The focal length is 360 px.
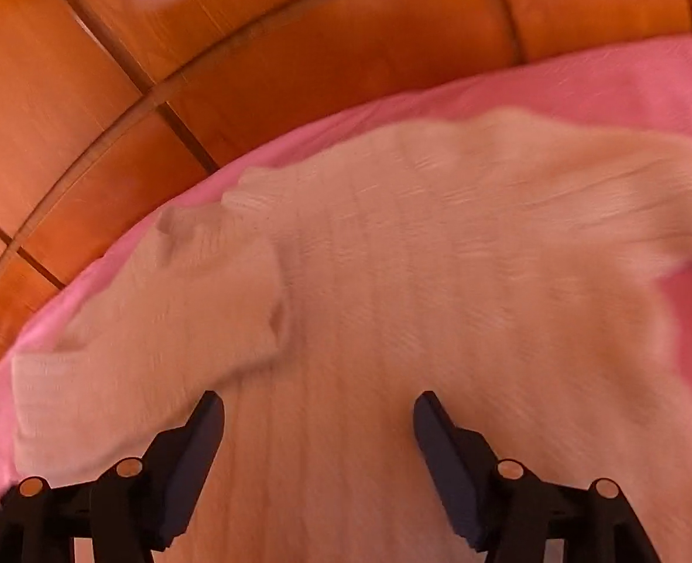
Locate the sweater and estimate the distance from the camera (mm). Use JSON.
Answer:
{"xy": [433, 298], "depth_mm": 154}

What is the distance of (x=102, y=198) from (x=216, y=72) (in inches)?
8.70

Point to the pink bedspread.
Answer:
[667,87]

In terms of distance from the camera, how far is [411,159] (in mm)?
214

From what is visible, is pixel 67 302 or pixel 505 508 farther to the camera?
pixel 67 302

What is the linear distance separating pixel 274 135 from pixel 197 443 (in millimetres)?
352

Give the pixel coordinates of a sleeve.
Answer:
(152,327)

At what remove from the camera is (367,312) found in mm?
165

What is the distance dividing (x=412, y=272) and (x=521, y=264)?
51 mm

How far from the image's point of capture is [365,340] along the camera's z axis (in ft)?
0.517

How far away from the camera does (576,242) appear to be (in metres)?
0.142

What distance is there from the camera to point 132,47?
25.8 centimetres

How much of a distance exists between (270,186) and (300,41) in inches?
6.74

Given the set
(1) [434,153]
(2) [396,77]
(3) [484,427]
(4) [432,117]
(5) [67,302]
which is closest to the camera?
(3) [484,427]

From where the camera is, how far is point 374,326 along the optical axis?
159mm

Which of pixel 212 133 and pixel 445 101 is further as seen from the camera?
pixel 212 133

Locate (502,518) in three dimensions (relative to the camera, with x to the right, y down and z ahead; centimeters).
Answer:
(3.6, 5.0, 6.1)

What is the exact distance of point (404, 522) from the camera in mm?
107

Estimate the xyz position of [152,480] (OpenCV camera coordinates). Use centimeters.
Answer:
(-4.5, 4.7, 6.7)

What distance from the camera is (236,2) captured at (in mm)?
254
